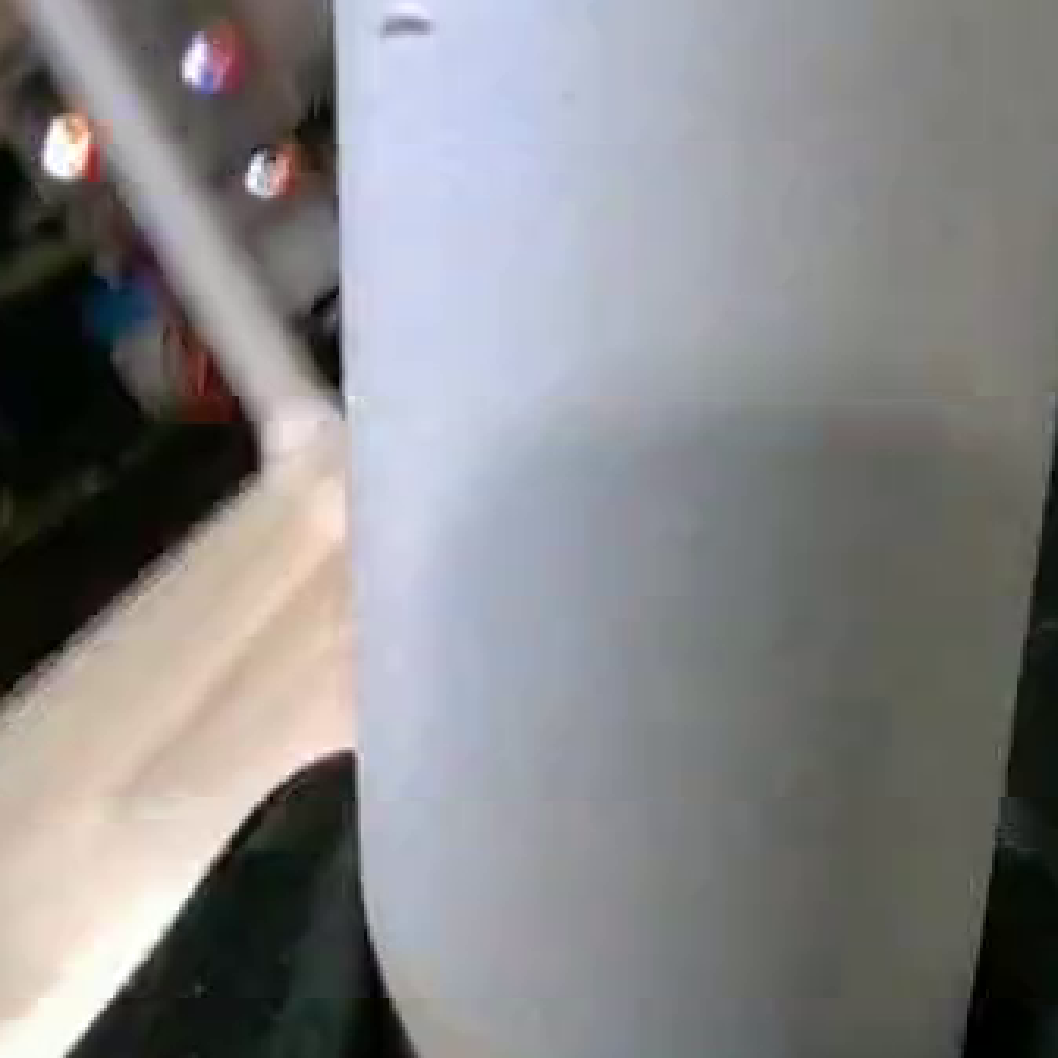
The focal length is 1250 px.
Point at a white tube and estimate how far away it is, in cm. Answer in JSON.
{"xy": [717, 218], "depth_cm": 5.4}
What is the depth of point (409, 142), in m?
0.061
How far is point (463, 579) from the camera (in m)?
0.065
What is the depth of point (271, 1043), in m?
0.066
